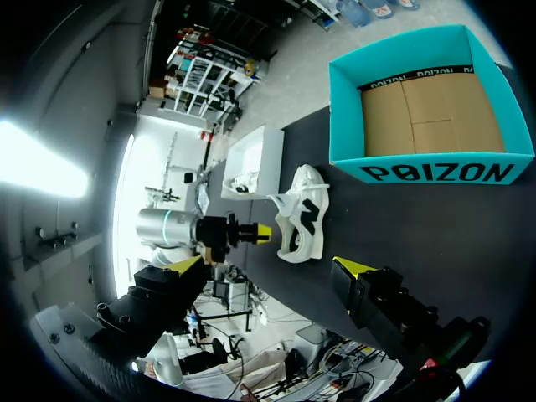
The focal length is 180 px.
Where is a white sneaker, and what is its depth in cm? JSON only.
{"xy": [302, 205], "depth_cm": 46.2}
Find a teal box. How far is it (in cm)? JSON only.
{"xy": [363, 62], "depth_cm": 29.1}
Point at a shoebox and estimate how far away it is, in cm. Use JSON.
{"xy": [399, 84], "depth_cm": 30.1}
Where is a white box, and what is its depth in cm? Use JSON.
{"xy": [265, 162], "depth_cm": 65.9}
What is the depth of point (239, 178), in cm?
80.1
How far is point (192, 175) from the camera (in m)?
3.246
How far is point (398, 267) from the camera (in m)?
0.289
